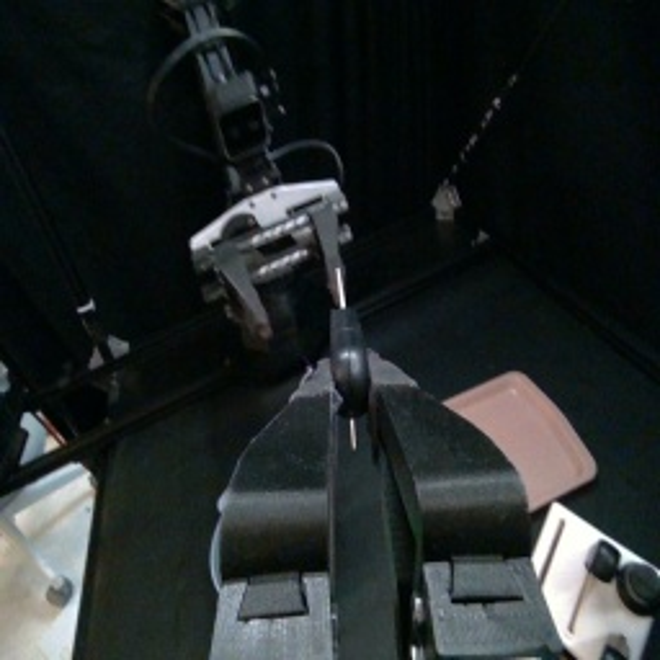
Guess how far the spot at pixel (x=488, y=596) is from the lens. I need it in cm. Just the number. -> 6.8
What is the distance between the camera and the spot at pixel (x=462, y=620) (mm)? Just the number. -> 66
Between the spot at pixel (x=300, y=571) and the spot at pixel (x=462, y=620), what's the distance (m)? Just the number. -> 0.028
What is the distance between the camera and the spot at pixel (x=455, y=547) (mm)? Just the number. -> 71
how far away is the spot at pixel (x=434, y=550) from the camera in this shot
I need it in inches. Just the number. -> 2.8
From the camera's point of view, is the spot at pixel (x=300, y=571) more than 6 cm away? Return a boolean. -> true
